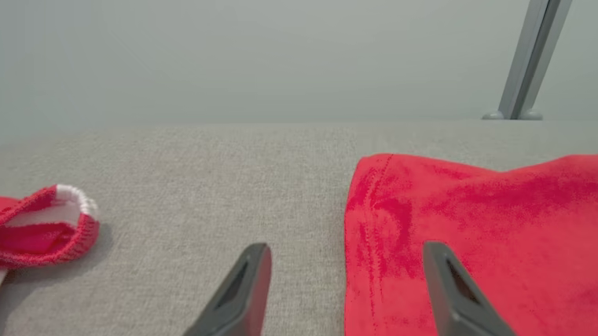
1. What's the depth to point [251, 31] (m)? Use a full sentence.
Seen from the camera, point [251, 31] lies at a depth of 0.541m.
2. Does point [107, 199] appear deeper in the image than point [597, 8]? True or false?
false
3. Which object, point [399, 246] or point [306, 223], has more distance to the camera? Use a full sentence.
Out of point [399, 246] and point [306, 223], the one further from the camera is point [306, 223].
